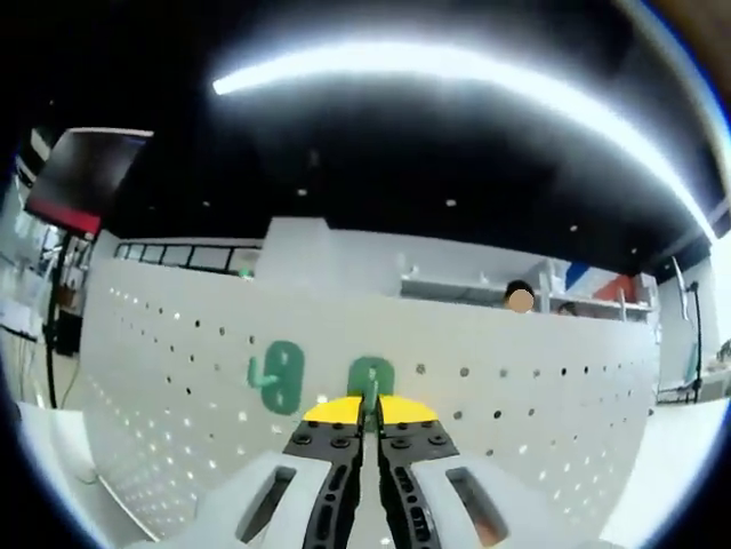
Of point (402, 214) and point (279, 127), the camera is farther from point (402, 214).
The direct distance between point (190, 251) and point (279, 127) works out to 3.4 m.
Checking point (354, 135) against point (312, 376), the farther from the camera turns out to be point (354, 135).
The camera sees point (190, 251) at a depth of 3.7 m.
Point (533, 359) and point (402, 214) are 2.6 m apart.
